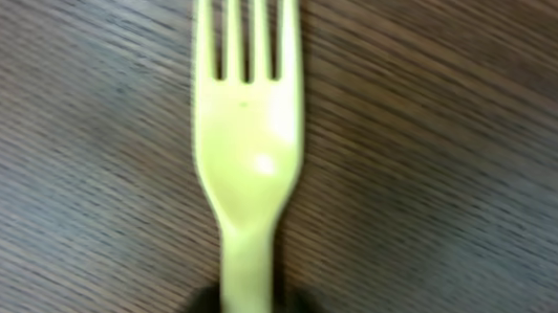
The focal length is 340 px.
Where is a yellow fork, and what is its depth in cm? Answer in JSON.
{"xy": [245, 140], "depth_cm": 8.2}
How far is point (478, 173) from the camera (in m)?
0.09
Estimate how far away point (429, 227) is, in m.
0.09
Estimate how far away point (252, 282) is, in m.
0.09
